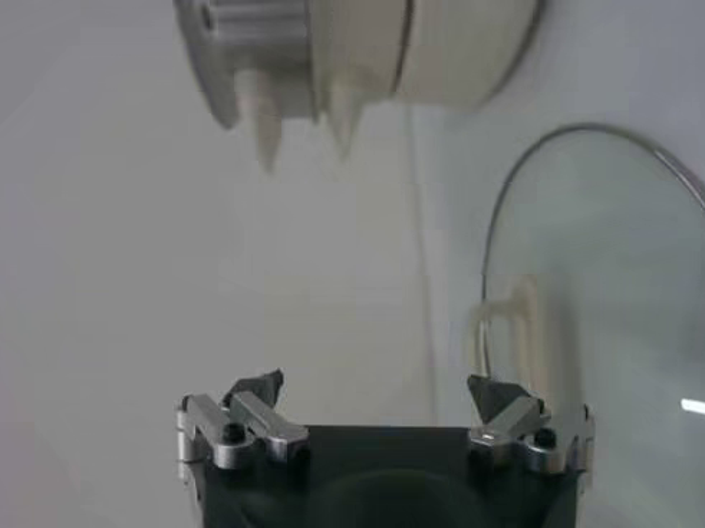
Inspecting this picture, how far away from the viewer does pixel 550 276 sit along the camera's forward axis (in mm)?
320

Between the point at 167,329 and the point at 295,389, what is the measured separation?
0.19 metres

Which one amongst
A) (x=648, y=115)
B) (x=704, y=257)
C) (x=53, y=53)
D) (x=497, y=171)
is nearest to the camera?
(x=704, y=257)

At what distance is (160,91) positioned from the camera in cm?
63.4

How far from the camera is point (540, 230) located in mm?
330

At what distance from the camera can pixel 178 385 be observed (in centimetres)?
65.1

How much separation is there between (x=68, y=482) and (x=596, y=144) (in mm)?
749

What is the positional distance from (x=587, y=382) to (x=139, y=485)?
616 mm

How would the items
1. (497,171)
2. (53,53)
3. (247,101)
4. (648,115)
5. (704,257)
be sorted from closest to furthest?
(704,257) < (648,115) < (247,101) < (497,171) < (53,53)

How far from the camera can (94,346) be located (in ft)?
2.11

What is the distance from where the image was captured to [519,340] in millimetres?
378

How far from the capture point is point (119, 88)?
62.7 cm

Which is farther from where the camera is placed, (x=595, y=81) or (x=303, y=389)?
(x=303, y=389)

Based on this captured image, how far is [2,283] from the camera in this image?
62.8 cm

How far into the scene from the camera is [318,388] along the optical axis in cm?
66.1

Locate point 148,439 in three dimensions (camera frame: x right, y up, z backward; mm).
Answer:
(-281, -243, -651)

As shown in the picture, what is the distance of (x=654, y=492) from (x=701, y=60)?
8.25 inches

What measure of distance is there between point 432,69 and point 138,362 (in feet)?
1.78

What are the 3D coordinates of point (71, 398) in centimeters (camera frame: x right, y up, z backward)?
(-38.4, -18.3, -64.4)

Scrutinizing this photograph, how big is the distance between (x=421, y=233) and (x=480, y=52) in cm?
36.0

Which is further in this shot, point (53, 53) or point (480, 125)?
point (53, 53)

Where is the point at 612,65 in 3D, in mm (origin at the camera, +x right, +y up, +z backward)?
(134, 102, -240)
